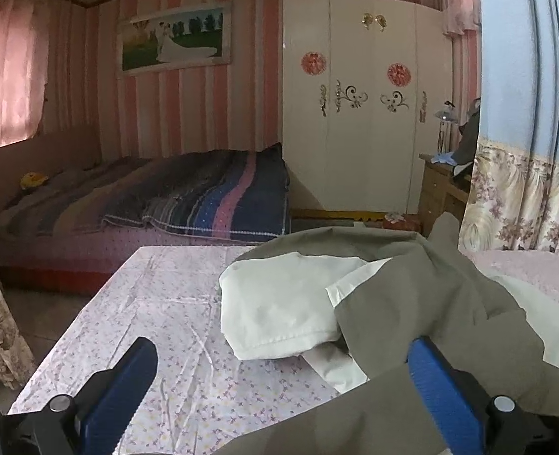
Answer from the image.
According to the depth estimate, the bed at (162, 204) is 4.6 feet from the camera.
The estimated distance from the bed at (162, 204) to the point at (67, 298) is 2.9 feet.
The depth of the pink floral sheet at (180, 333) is 1.1 feet.
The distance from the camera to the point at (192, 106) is 9.8 feet.
